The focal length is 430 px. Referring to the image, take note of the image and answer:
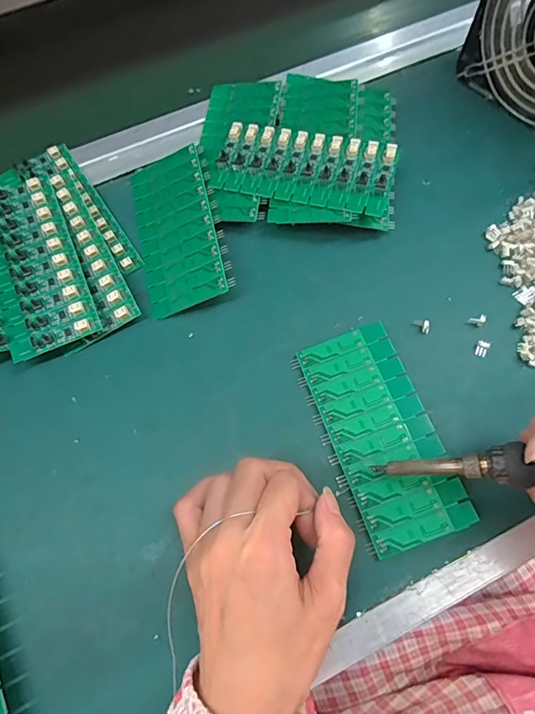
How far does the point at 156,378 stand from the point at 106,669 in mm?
172

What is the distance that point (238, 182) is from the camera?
335 millimetres

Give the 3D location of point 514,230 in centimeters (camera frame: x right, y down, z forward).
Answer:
(18.8, -9.6, 32.5)

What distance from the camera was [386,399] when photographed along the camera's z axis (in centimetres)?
27.9

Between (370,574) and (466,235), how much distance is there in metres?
0.26

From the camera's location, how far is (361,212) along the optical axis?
312 millimetres

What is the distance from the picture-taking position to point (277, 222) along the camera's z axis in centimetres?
32.6

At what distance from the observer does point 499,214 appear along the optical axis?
344 millimetres

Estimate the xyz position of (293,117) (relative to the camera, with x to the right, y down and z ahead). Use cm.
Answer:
(2.1, -19.9, 35.6)

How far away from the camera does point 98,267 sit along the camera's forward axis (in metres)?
0.31

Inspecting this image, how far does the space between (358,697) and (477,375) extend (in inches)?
10.35

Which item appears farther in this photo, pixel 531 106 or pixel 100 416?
pixel 531 106

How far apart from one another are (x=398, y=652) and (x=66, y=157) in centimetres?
47.9

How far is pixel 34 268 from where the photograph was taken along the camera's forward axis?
1.013 ft

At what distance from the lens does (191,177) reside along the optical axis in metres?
0.34

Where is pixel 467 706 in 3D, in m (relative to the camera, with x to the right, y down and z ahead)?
(0.146, 0.254, 0.311)

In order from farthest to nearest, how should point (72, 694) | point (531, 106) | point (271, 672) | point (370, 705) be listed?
point (531, 106) → point (370, 705) → point (72, 694) → point (271, 672)

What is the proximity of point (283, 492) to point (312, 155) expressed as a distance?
25.2 centimetres

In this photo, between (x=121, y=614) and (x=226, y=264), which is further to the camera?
(x=226, y=264)

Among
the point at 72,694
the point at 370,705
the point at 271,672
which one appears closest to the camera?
the point at 271,672

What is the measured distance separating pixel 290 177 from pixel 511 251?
177 millimetres

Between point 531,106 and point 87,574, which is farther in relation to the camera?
point 531,106

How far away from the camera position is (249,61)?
592 millimetres
